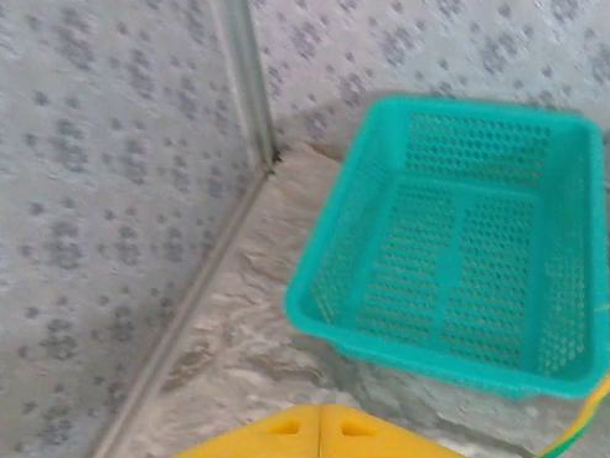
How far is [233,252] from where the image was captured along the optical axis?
61.5 centimetres

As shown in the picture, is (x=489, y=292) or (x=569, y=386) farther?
(x=489, y=292)

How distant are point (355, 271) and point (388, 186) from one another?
148 mm

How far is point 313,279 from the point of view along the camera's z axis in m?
0.45

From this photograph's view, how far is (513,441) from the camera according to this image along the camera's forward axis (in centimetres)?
42.2

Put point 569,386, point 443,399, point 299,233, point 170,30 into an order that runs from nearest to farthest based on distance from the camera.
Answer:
point 569,386 → point 443,399 → point 170,30 → point 299,233

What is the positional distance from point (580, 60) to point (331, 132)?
0.33 meters

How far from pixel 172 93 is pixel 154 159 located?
7.6 centimetres

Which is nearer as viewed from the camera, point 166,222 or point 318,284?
point 318,284

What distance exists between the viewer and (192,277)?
648mm

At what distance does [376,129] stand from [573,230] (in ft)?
0.81

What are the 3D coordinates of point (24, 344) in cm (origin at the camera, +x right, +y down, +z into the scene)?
(-23.6, 9.7, 40.4)

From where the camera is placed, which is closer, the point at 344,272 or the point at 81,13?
the point at 81,13

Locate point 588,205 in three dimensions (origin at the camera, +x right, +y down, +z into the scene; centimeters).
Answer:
(27.5, -2.3, 46.6)

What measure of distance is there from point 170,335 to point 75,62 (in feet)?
0.96

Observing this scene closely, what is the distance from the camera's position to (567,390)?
0.34 meters

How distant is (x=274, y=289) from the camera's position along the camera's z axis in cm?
56.8

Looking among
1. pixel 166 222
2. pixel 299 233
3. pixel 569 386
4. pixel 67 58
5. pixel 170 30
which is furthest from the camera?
pixel 299 233

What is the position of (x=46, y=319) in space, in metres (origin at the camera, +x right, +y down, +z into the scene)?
(-0.226, 0.079, 0.422)

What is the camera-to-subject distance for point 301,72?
2.170 feet

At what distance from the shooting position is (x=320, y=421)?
8.0cm

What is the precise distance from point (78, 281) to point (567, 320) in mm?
447

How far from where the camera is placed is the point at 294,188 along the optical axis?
0.68m
